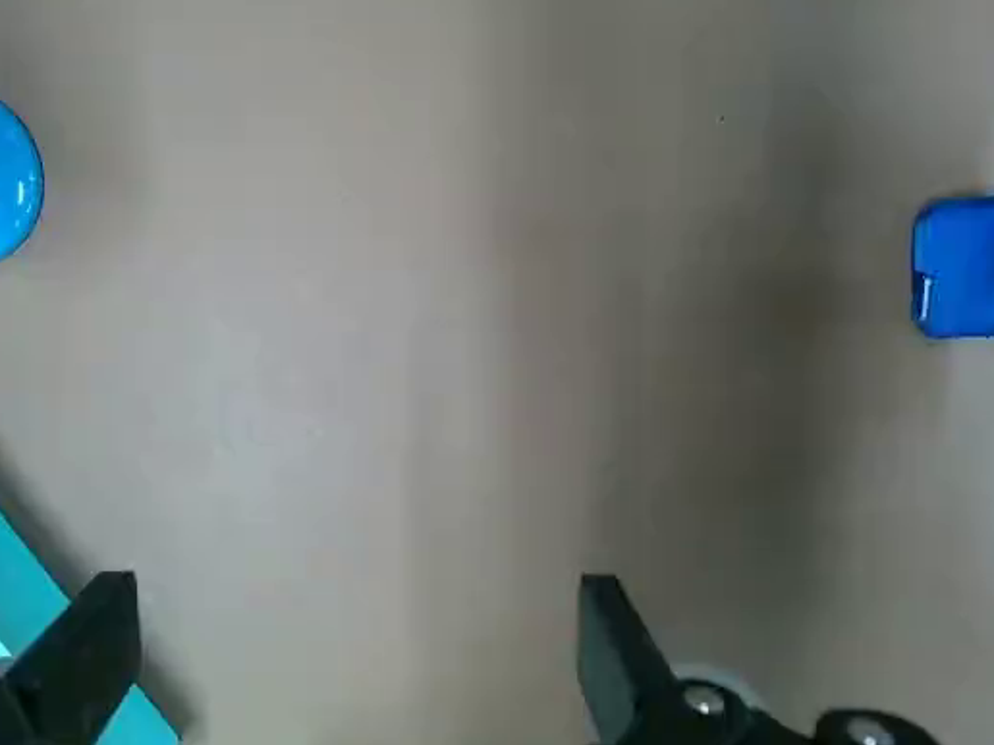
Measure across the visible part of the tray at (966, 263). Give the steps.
Physical span ≈ 11.0 cm
Opposite edges: (963, 195), (963, 338)
Span in pixels = 338 - 195 = 143 px
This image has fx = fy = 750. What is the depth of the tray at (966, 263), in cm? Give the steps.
Depth = focal length * physical span / span in pixels = 750 * 11.0 / 143 = 57.7 cm
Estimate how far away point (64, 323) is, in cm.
59.9
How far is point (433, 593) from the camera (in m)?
0.637
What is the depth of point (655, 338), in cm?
60.0
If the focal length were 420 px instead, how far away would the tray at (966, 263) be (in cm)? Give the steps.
Depth = focal length * physical span / span in pixels = 420 * 11.0 / 143 = 32.3 cm
